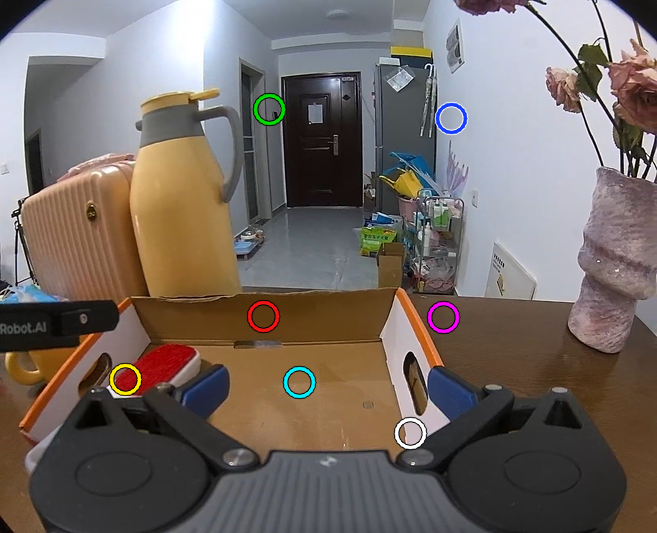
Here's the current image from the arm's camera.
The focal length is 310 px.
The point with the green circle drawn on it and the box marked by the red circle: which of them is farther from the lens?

point with the green circle drawn on it

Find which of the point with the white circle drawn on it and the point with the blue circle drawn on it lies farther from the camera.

point with the blue circle drawn on it

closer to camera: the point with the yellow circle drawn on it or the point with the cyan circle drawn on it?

point with the yellow circle drawn on it

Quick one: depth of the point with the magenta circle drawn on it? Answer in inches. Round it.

16

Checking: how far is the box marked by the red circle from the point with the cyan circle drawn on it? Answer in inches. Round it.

3

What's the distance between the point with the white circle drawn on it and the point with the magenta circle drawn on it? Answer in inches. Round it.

8

